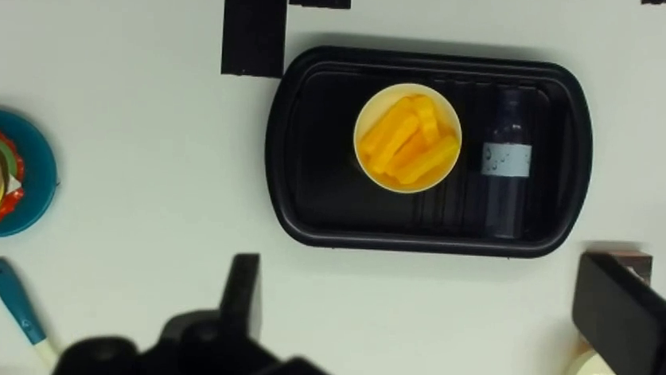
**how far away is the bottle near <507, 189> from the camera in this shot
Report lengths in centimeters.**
48.6

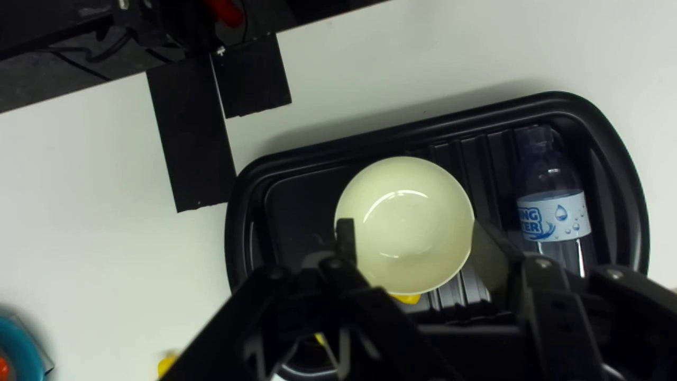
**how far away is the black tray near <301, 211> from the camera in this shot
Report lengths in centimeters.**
27.0

